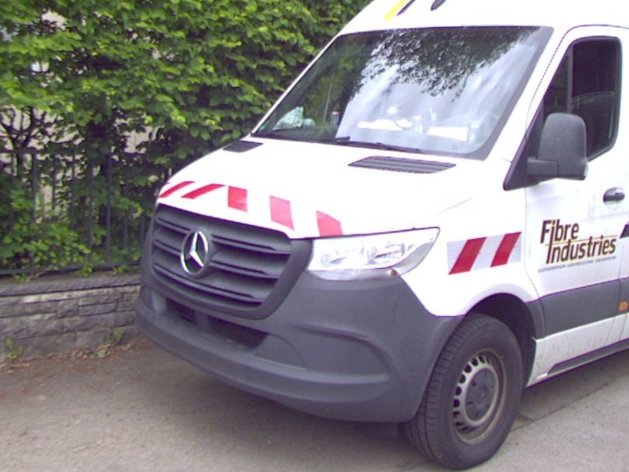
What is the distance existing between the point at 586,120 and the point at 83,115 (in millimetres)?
2901

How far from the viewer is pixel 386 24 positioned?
15.5 feet

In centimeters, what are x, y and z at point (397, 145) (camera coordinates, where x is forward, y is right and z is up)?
(378, 41, 42)

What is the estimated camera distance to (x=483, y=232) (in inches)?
137

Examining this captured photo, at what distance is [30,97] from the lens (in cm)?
431

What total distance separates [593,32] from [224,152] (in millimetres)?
2297

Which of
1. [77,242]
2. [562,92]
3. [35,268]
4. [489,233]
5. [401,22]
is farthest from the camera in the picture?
[77,242]

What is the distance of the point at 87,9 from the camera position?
4.62m

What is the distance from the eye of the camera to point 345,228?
3260 millimetres

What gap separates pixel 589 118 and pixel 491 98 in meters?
0.98

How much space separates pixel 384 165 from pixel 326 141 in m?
0.56

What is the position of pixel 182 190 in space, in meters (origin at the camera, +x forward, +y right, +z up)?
(3.91, -0.66, 0.22)

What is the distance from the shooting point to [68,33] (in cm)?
454

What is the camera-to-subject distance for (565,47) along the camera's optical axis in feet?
15.9

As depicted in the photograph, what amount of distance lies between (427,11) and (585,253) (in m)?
1.62

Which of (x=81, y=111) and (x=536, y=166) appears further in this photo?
(x=81, y=111)

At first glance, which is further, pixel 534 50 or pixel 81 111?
pixel 81 111

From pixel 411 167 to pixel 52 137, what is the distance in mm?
2592

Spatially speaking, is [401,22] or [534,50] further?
[401,22]

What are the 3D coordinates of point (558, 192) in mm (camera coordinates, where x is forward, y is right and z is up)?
(3951, 1223, 213)

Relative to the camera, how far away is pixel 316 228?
325cm

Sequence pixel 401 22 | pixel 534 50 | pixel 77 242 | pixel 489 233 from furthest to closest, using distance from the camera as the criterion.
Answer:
pixel 77 242, pixel 401 22, pixel 534 50, pixel 489 233

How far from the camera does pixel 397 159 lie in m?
3.71
